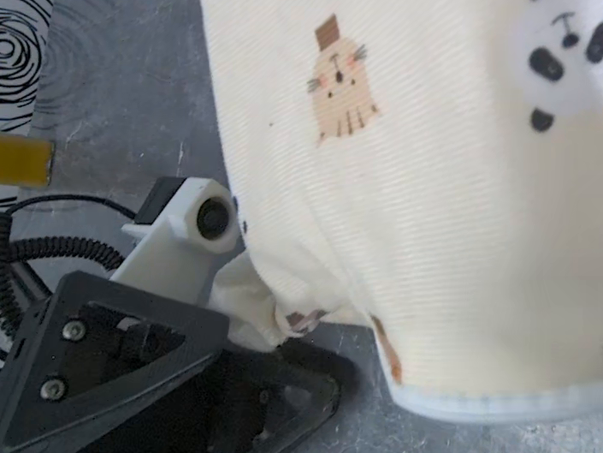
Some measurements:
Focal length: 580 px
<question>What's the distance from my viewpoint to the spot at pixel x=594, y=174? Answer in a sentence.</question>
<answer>The distance from the camera to the spot at pixel x=594, y=174 is 10.9 cm.</answer>
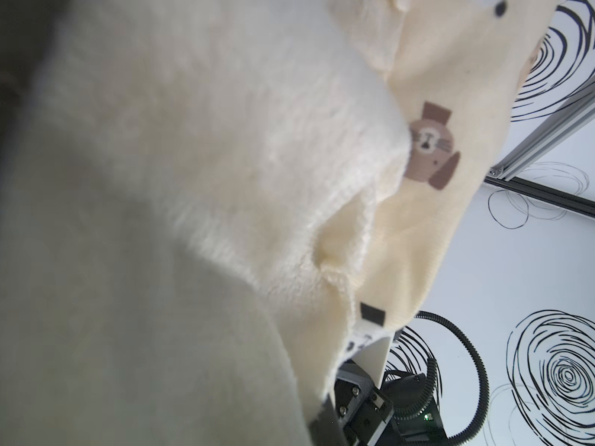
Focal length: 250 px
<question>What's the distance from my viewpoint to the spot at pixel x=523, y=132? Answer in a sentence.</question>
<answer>The distance from the camera to the spot at pixel x=523, y=132 is 61.2 cm.</answer>
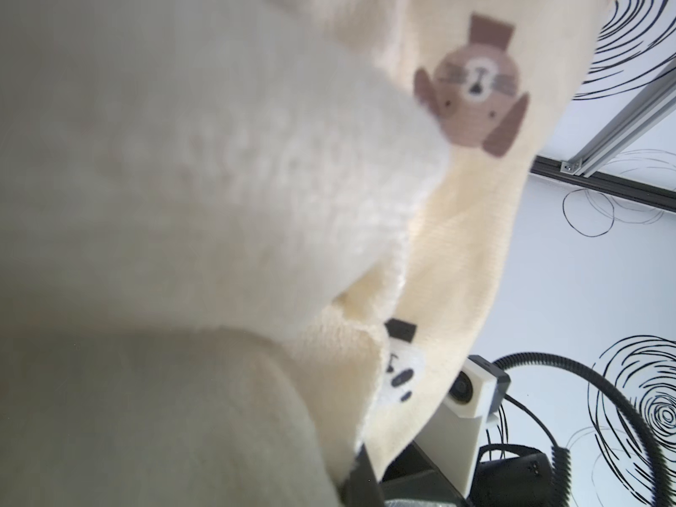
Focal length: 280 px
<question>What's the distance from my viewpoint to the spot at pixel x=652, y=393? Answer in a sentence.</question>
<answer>The distance from the camera to the spot at pixel x=652, y=393 is 58.6 cm.</answer>
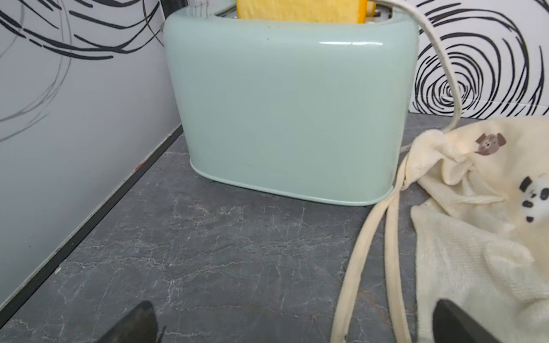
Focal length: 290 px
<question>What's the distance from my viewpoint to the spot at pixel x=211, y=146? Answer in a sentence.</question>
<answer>The distance from the camera to the spot at pixel x=211, y=146 is 28.1 cm.</answer>
